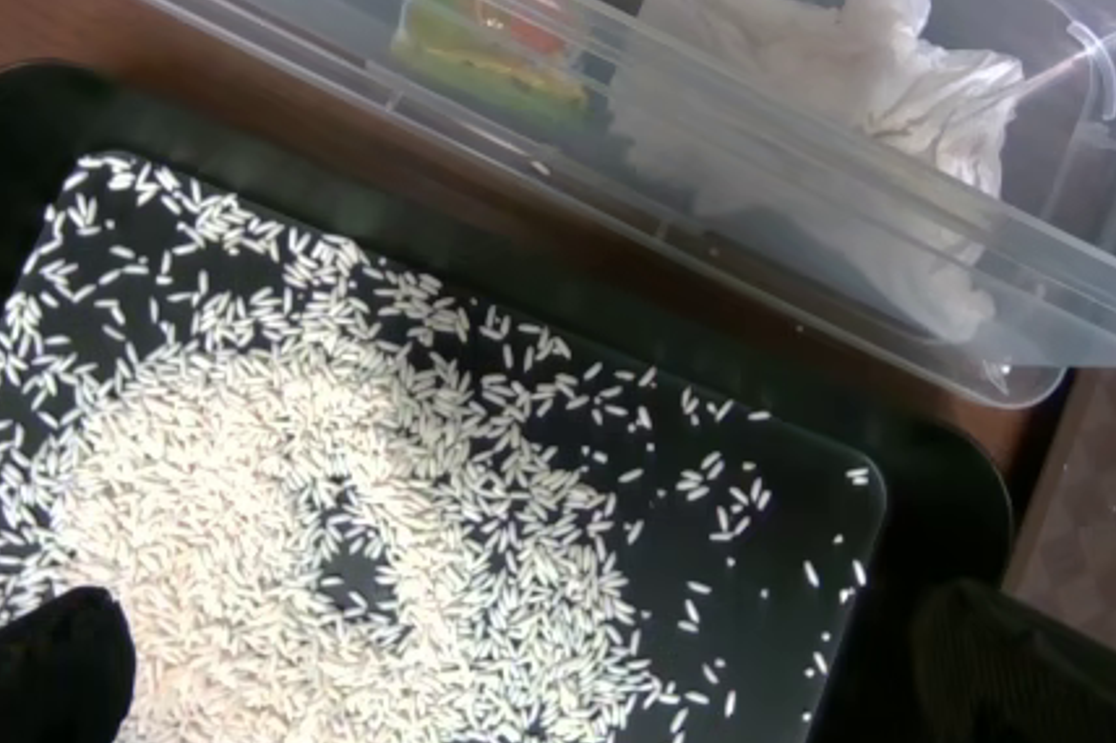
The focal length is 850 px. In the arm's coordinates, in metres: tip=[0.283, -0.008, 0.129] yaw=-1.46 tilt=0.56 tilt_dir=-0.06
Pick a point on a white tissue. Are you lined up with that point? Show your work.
White tissue: at (843, 58)
Where the gripper would land: (457, 503)
Gap right in the image ~ 0.094 m
Gap up in the image ~ 0.114 m
Image right, in the arm's axes = (cos(yaw), sin(yaw)) = (cos(-1.46), sin(-1.46)) = (0.111, -0.994)
Image up, in the arm's axes = (-sin(yaw), cos(yaw)) = (0.994, 0.111)
Move = gap right * image right + gap up * image up = 0.094 * (0.111, -0.994) + 0.114 * (0.994, 0.111) = (0.124, -0.081) m
Target = tip + move = (0.283, -0.008) + (0.124, -0.081) = (0.407, -0.089) m
Distance to move = sqrt(0.124**2 + (-0.081)**2) = 0.148 m
Lined up (within 0.02 m)? 0.148 >= 0.02, so no
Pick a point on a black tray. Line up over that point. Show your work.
Black tray: at (45, 116)
Where the gripper would land: (457, 503)
Gap right in the image ~ -0.105 m
Gap up in the image ~ 0.097 m
Image right, in the arm's axes = (cos(yaw), sin(yaw)) = (cos(-1.46), sin(-1.46)) = (0.111, -0.994)
Image up, in the arm's axes = (-sin(yaw), cos(yaw)) = (0.994, 0.111)
Move = gap right * image right + gap up * image up = -0.105 * (0.111, -0.994) + 0.097 * (0.994, 0.111) = (0.085, 0.115) m
Target = tip + move = (0.283, -0.008) + (0.085, 0.115) = (0.368, 0.107) m
Distance to move = sqrt(0.085**2 + 0.115**2) = 0.143 m
Already lined up (within 0.02 m)? 0.143 >= 0.02, so no
